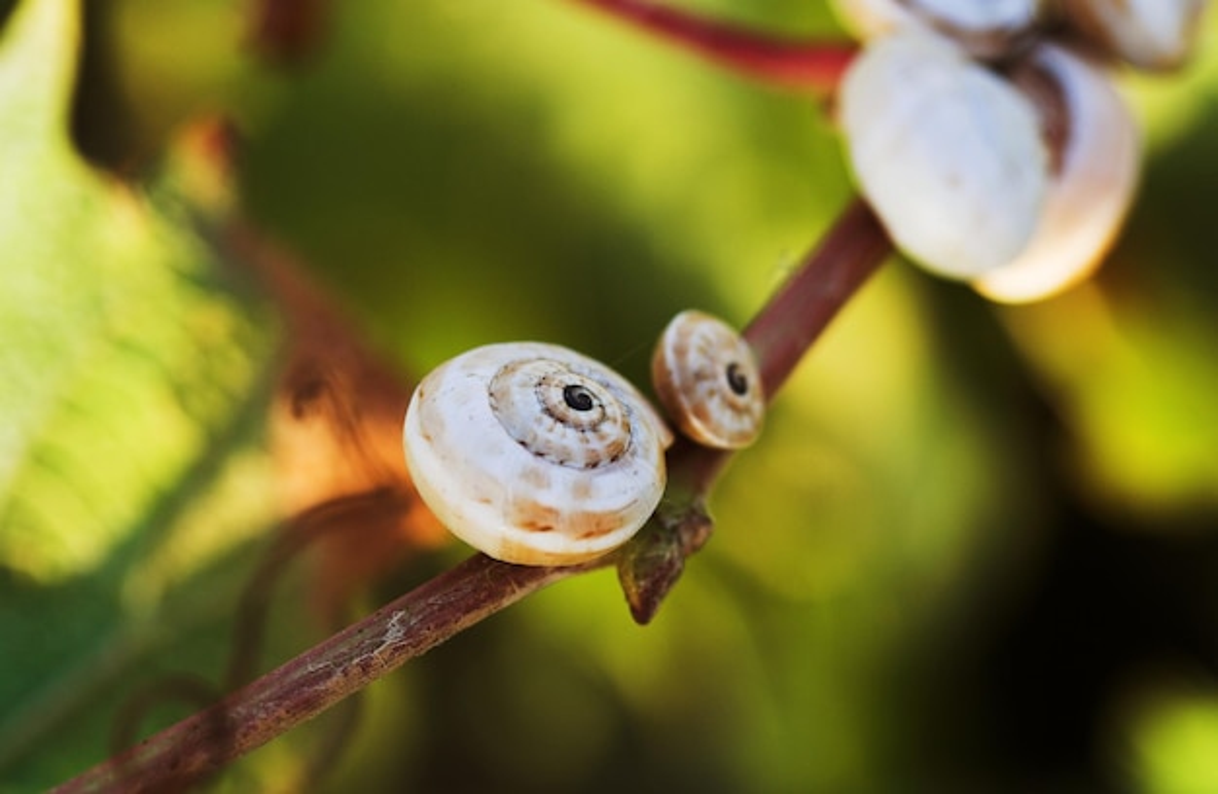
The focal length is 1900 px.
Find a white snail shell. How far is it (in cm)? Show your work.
Location: (536, 452)
Opposite edges: (407, 417), (662, 489)
Size in pixels = sqrt((662 - 407)**2 + (489 - 417)**2) = 265 px
Physical size ~ 1.4 cm
Distance from the camera = focal length * physical size / size in pixels = 1900 * 1.4 / 265 = 10.0 cm
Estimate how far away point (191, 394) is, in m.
0.15
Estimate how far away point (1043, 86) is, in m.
0.14
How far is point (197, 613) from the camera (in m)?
0.15
